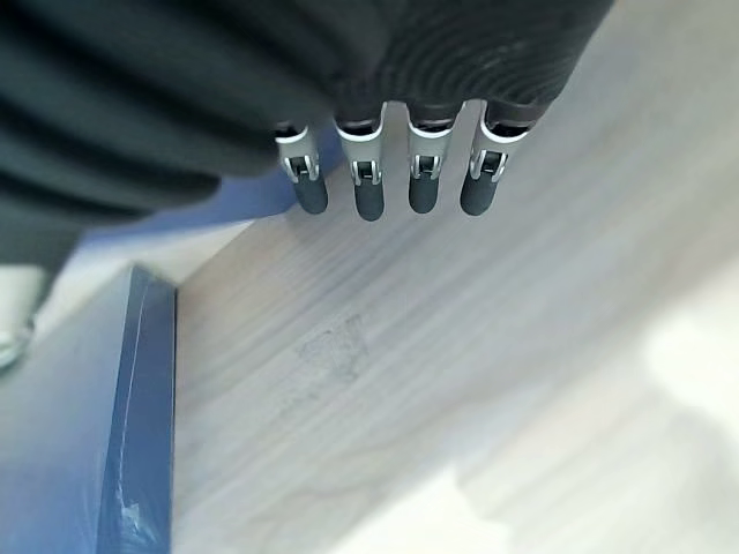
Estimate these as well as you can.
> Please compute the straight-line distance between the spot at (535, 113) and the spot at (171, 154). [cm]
7.7
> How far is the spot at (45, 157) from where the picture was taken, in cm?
5.5
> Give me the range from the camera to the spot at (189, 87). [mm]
45
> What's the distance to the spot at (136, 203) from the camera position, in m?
0.073
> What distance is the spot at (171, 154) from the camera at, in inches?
2.5
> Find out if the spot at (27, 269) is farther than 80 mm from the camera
yes
